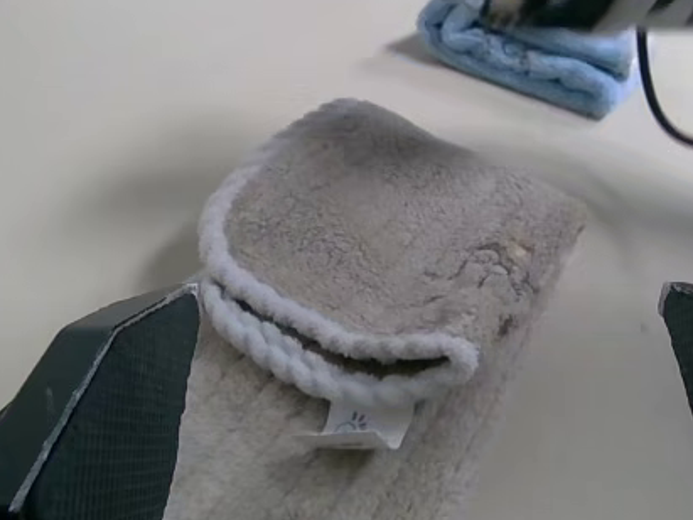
> Is point (273, 503) nearer to the point the photo was taken from than point (58, 240)?
yes
> Is the distance from the camera to point (113, 377) greater than the distance to point (361, 115)?
no
> Point (71, 397) vs point (125, 289): is the first one nearer the camera?
yes
> Distance of point (113, 377) relative to point (71, 397) in cm? Leave out the unit.
0.7
> What's the z-distance of point (417, 156) from the camera in cm? Leave out the unit.
27.4
> What's the length of the vector from point (273, 503) to point (125, 289) in cm? Leave out the unit.
10.1
